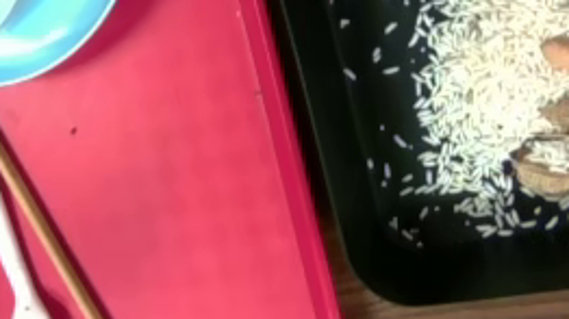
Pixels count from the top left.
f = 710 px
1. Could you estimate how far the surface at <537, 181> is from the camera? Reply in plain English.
Close to 29.8 cm.
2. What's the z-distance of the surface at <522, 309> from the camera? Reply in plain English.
The camera is 32.0 cm from the surface at <522, 309>.
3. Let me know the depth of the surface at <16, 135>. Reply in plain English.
Maybe 36.2 cm.
